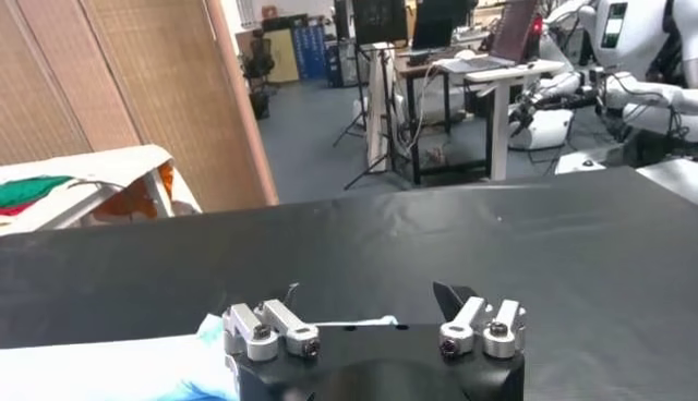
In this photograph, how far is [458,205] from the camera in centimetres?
54.6

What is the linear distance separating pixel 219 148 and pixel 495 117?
140.3cm

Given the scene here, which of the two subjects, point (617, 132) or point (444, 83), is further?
point (444, 83)

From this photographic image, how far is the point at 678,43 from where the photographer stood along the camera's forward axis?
1.313 m

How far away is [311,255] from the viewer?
0.492 metres

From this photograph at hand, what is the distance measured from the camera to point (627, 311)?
33.6cm

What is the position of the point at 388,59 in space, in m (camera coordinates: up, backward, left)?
(0.876, -2.134, -0.223)

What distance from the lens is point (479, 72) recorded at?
1446 mm

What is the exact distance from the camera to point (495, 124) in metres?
1.600

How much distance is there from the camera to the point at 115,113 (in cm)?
174.1

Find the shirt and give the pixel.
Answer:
(109, 371)

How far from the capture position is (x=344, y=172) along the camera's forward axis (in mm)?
2823

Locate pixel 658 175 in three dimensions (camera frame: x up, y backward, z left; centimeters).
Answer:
(13.4, -155.8, -134.5)

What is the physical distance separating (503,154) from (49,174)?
1.662 metres

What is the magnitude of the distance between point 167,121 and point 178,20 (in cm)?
47.3

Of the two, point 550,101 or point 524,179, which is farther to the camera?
point 550,101

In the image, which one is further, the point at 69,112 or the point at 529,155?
the point at 529,155

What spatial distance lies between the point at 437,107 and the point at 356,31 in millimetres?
1773
